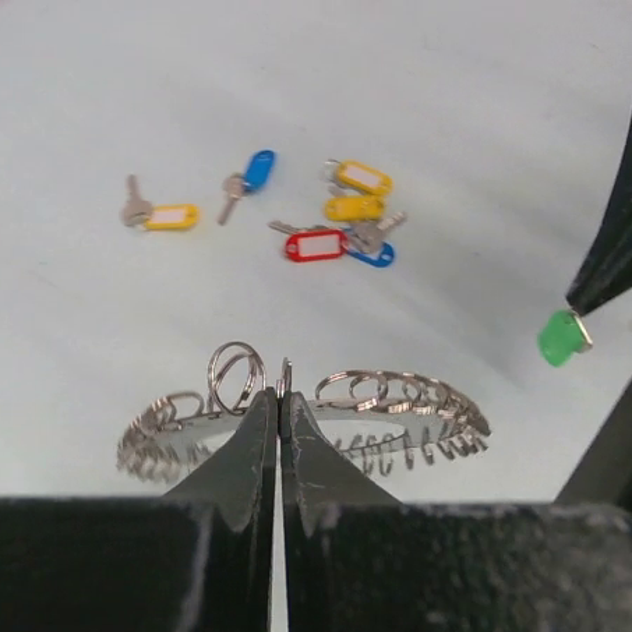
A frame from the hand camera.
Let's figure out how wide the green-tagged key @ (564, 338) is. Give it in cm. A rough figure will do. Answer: About 3 cm.
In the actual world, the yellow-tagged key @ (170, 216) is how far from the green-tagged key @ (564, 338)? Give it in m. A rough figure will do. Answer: I get 0.30 m.
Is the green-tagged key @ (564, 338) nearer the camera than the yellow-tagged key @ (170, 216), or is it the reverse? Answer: It looks like the green-tagged key is nearer.
